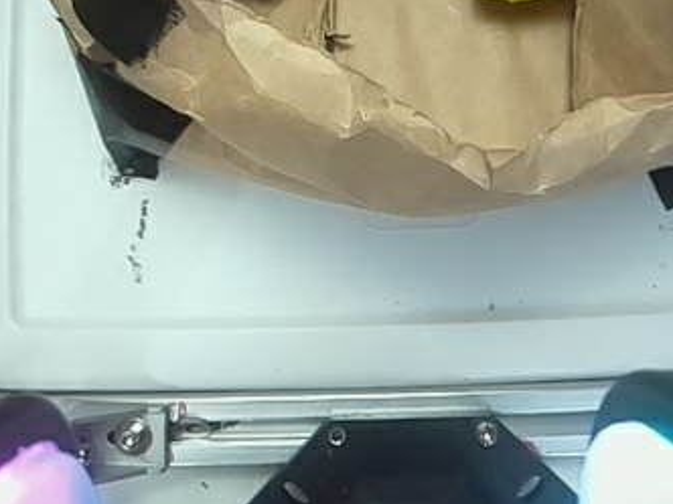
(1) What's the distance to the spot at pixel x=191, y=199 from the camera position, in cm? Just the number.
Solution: 29.2
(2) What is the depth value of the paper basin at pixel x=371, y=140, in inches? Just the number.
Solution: 6.7
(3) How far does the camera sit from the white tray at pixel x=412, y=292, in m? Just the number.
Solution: 0.292
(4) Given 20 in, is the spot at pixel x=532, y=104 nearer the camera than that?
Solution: Yes.
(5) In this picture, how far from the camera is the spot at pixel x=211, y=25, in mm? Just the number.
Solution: 168
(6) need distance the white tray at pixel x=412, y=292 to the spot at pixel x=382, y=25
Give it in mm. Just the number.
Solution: 117
